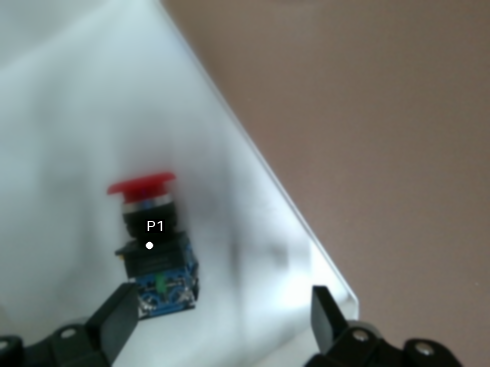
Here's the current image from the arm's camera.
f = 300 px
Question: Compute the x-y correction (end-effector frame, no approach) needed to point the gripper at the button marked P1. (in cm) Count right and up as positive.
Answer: -4.3, 2.6

